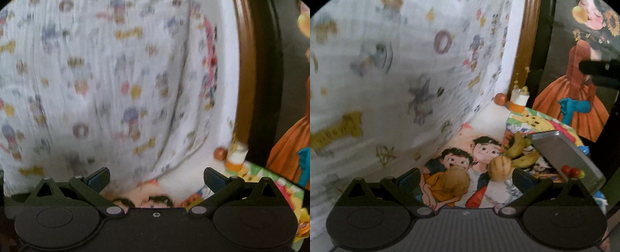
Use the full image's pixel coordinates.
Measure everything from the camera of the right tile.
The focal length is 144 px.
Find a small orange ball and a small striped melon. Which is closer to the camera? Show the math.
Small orange ball: pixel (500, 99), depth ≈ 64.5 cm
Small striped melon: pixel (500, 166), depth ≈ 25.4 cm
Depths: 25.4 < 64.5
Closer to the camera: small striped melon
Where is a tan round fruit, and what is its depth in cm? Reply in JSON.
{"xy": [454, 179], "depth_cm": 22.0}
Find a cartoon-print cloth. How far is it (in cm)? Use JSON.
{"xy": [484, 192], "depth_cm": 25.0}
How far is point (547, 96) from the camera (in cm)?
78.9
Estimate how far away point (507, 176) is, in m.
0.256
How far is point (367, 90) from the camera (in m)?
0.102
